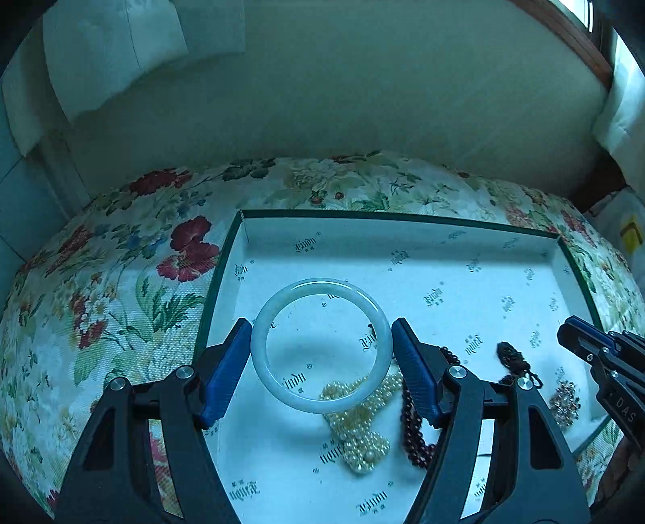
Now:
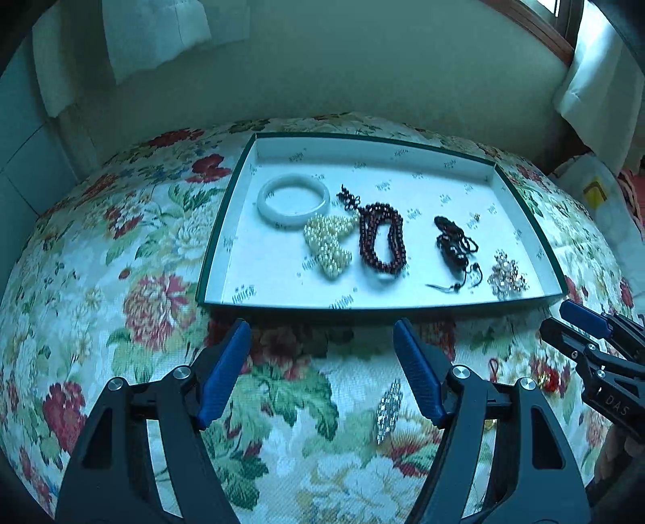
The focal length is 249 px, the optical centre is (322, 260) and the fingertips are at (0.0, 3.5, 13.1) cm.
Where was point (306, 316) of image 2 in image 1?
out of view
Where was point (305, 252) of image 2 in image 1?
[325, 438]
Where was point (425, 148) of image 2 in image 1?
[484, 227]
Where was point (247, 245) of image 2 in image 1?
[241, 421]
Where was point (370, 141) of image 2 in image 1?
[412, 221]
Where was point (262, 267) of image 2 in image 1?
[266, 458]
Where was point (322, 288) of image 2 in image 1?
[347, 486]
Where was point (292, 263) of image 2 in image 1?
[306, 454]
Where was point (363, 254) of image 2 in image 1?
[405, 434]
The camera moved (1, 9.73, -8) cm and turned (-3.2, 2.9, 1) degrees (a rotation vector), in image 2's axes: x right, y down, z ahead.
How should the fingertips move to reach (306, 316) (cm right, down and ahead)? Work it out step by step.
In image 1: out of view, so can't triangulate
Estimated depth ≈ 15.1 cm
Right of the camera = (x − centre x) × depth ÷ focal length = (306 − 322) × 15.1 ÷ 249 = -1.0 cm
Down from the camera = (y − centre y) × depth ÷ focal length = (316 − 260) × 15.1 ÷ 249 = 3.4 cm
Offset = (right, down, depth) − fingertips = (-1.0, 3.4, 15.1) − (0.0, 3.5, 13.1) = (-1.0, -0.1, 2.0) cm
Between the fingers? no
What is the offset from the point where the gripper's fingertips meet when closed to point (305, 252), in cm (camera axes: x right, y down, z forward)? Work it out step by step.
In image 1: (325, 438)
Lens distortion: too large to triangulate
Estimated depth ≈ 20.3 cm
Right of the camera = (x − centre x) × depth ÷ focal length = (305 − 322) × 20.3 ÷ 249 = -1.4 cm
Down from the camera = (y − centre y) × depth ÷ focal length = (252 − 260) × 20.3 ÷ 249 = -0.7 cm
Offset = (right, down, depth) − fingertips = (-1.4, -0.7, 20.3) − (0.0, 3.5, 13.1) = (-1.4, -4.2, 7.2) cm
Between the fingers? no
